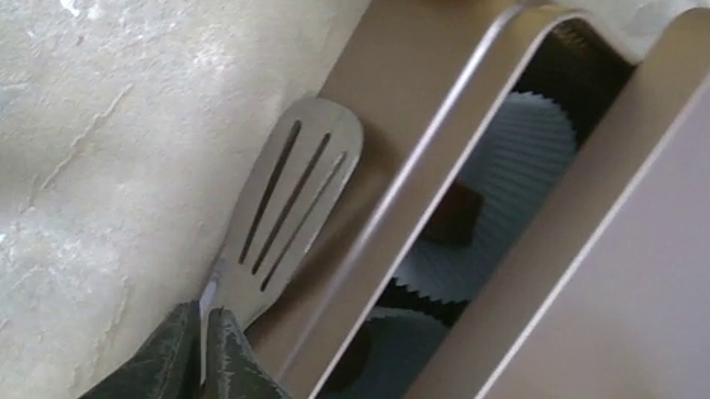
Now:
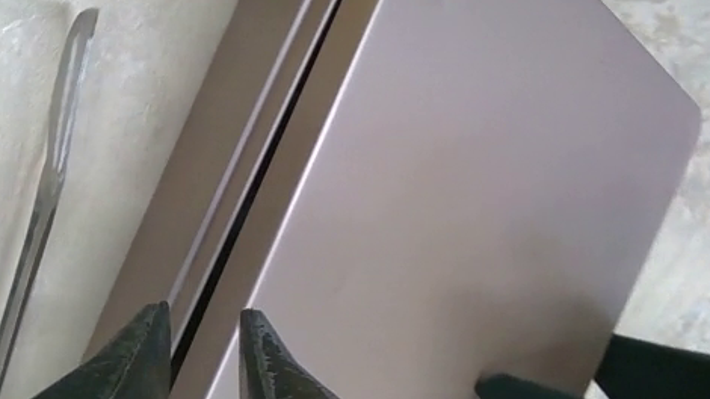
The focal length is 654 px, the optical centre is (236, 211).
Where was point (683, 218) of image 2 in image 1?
out of view
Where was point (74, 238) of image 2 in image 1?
hidden
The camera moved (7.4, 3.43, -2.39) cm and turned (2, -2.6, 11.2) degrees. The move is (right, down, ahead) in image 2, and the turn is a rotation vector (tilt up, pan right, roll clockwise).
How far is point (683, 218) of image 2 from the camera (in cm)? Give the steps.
In image 1: out of view, so can't triangulate
Estimated depth ~ 40.7 cm
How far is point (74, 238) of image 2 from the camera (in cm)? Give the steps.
In image 1: hidden, so can't triangulate
Estimated depth ~ 24.0 cm
